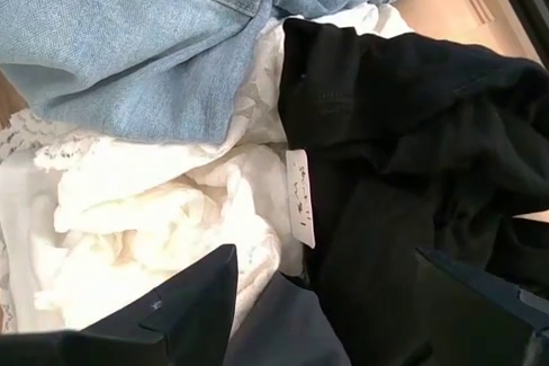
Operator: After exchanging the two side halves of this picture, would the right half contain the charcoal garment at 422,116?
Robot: no
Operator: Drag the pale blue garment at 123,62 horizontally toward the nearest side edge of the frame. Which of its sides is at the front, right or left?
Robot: left
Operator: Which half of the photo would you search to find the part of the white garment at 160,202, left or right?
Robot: left
